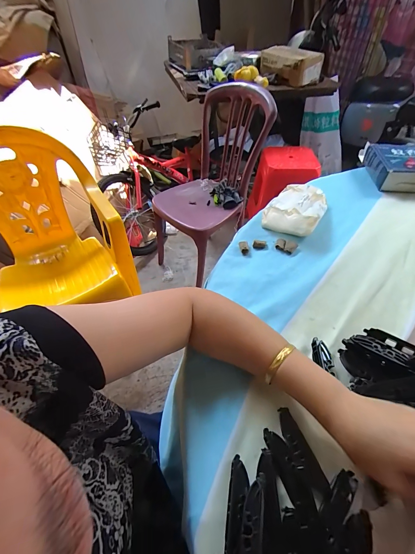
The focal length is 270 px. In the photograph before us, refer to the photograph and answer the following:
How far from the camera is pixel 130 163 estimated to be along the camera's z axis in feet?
6.009

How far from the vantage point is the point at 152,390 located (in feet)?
3.789

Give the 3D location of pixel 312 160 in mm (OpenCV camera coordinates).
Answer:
(599, -668, 1534)

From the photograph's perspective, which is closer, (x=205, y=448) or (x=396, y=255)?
(x=205, y=448)

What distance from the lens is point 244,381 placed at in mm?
333

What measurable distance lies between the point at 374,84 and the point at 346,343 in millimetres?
2375

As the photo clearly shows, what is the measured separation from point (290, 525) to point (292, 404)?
0.348 feet

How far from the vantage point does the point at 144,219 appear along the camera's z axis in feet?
6.028

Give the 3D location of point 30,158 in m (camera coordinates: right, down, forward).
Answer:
(-0.727, -0.487, 1.102)

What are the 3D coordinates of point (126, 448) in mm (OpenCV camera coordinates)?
(-90, 190, 297)

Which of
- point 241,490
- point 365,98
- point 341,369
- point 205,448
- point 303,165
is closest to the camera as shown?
point 241,490

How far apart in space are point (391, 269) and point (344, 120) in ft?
7.225

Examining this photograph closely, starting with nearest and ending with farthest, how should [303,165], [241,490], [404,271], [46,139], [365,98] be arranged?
[241,490] < [404,271] < [46,139] < [303,165] < [365,98]

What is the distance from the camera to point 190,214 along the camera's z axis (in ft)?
4.423

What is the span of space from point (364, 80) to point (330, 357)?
8.081 ft

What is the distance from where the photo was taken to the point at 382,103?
1.906 m

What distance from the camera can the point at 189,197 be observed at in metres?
1.416

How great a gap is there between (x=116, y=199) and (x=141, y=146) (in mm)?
891

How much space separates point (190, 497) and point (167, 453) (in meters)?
0.127

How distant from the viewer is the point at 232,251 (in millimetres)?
507

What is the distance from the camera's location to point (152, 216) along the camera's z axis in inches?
72.84

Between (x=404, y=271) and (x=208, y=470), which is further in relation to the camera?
(x=404, y=271)
